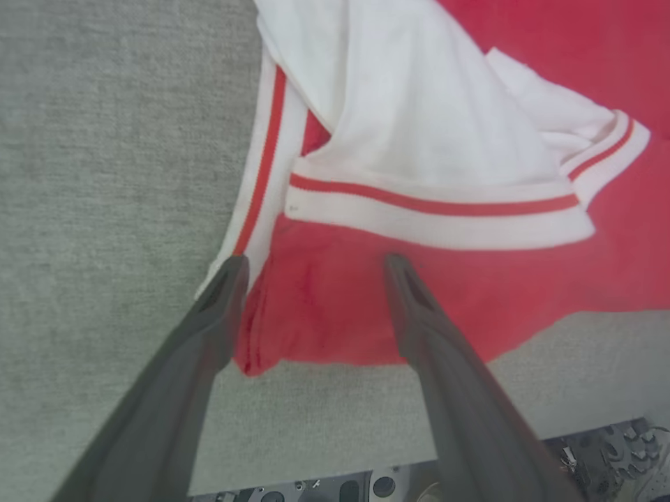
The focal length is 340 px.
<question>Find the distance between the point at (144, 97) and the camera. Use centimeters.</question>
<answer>~9.8 cm</answer>
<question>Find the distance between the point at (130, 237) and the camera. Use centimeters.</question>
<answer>~10.5 cm</answer>
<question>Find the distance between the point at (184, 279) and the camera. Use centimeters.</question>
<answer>~11.3 cm</answer>
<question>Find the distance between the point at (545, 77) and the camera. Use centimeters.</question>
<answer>~12.3 cm</answer>
